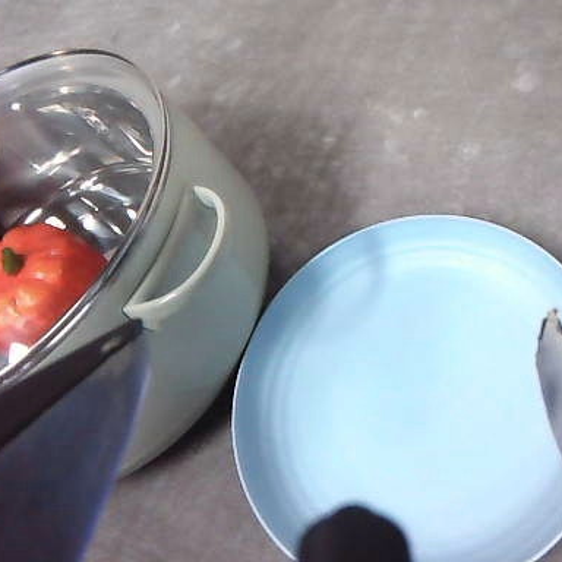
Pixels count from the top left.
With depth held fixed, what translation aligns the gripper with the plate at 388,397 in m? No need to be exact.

right: 0.02; down: 0.15

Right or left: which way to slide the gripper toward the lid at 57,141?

left

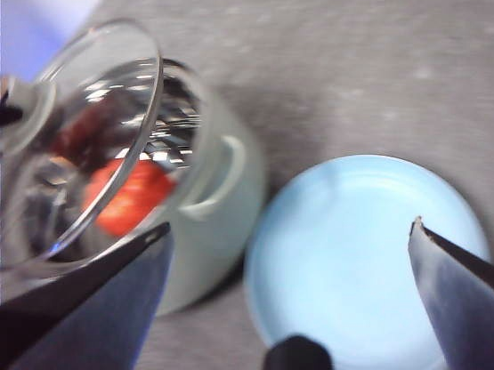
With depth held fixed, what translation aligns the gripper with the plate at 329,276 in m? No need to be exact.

right: 0.03; down: 0.16

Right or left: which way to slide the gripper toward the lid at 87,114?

left

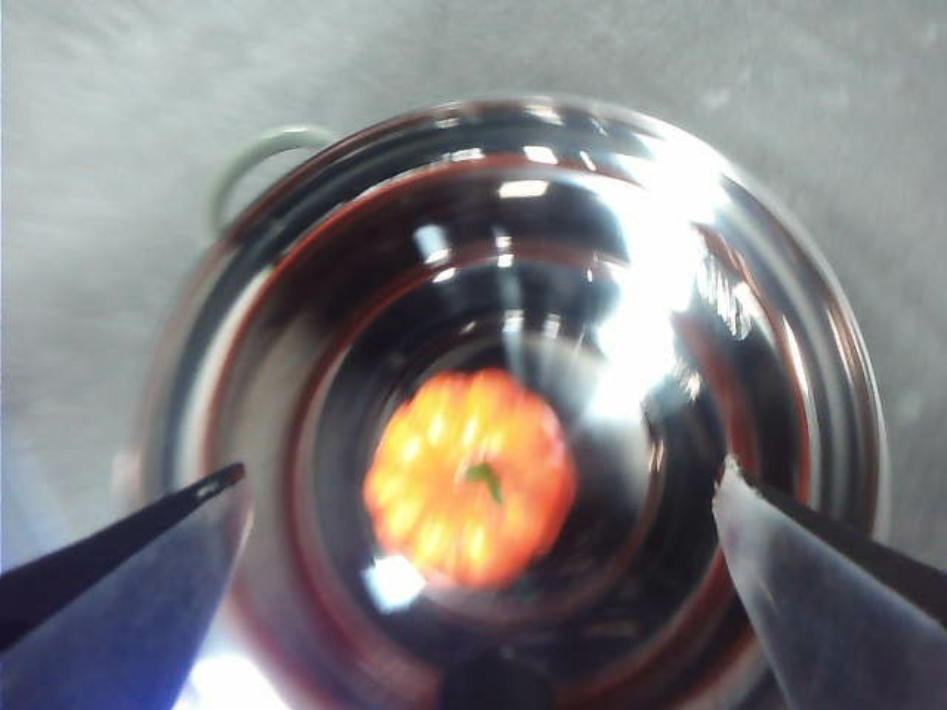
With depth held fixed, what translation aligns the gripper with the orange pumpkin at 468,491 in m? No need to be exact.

left: 0.01; down: 0.06

